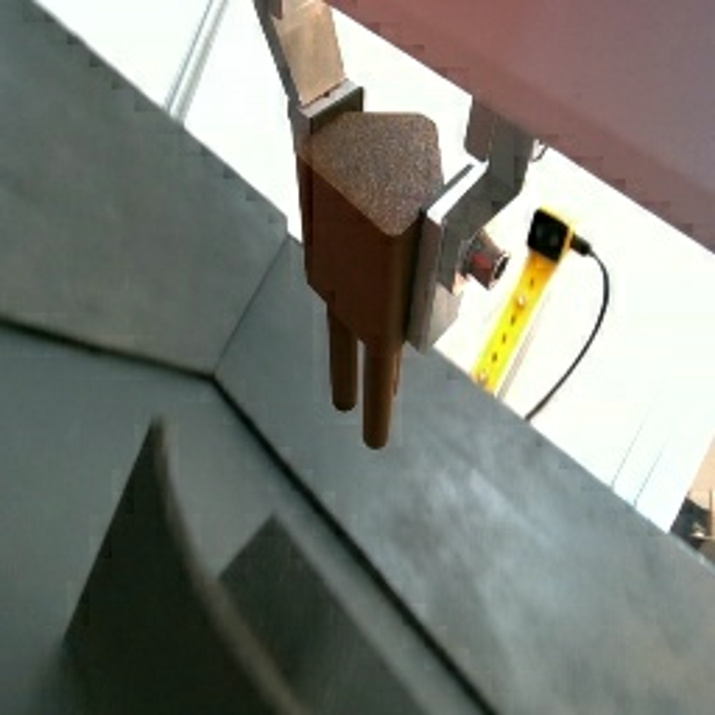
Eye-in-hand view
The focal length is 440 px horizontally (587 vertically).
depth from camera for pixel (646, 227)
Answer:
It's roughly 506 millimeters from the lens.
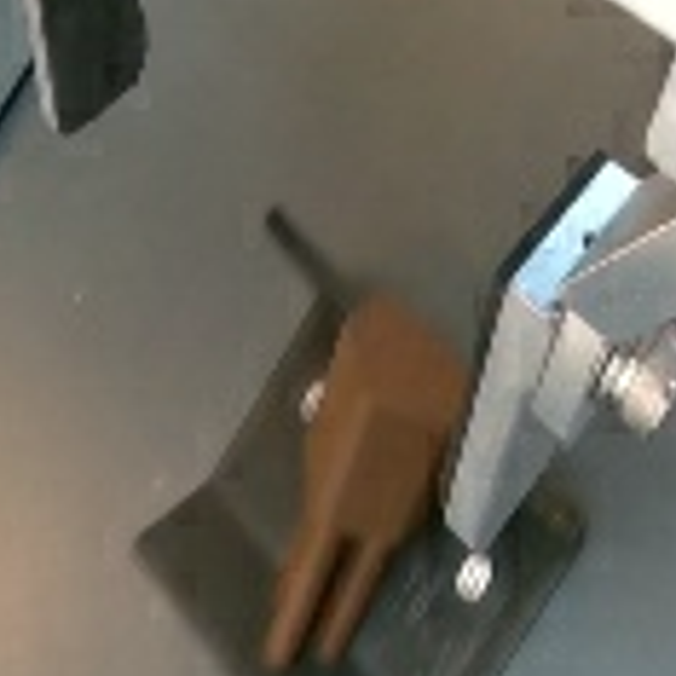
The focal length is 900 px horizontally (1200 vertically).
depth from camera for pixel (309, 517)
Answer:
It's roughly 283 millimeters from the lens.
